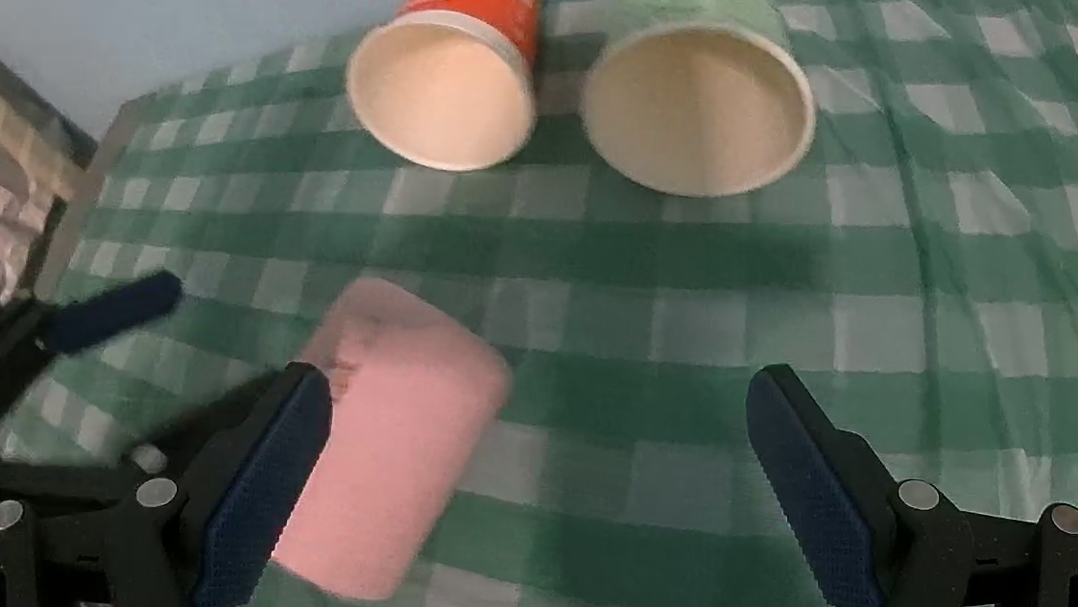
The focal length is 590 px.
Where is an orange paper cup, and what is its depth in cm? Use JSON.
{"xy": [438, 84], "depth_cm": 30.3}
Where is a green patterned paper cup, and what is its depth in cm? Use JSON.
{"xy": [694, 102], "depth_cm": 25.3}
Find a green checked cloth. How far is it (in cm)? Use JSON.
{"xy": [1019, 271], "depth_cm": 17.4}
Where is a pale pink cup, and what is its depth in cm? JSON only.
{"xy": [417, 388], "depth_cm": 17.0}
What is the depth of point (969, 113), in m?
0.21
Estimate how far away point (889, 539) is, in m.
0.06
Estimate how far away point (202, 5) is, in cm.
37.8
